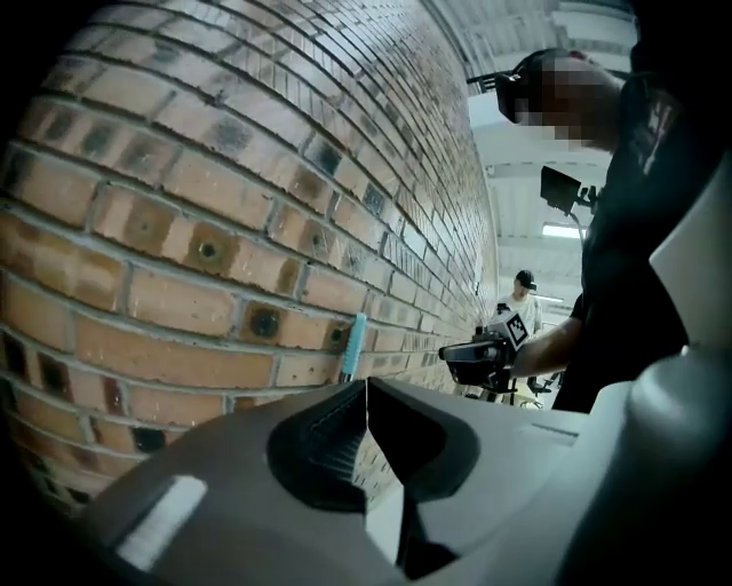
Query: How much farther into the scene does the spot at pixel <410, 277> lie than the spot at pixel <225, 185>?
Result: approx. 27.5cm
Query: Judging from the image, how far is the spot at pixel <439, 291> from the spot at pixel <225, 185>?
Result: approx. 59.5cm
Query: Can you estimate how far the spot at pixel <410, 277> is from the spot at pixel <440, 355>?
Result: approx. 19.0cm
